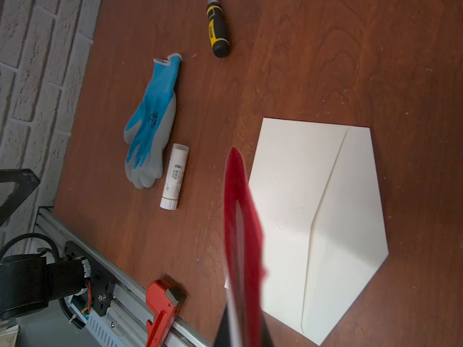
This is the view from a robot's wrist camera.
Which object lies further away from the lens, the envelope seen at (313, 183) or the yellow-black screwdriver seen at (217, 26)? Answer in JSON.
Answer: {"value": "yellow-black screwdriver"}
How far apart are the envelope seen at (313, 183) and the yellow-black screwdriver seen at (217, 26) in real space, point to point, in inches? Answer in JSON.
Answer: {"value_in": 10.2}
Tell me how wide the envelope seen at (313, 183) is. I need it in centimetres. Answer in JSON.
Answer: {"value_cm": 12.9}
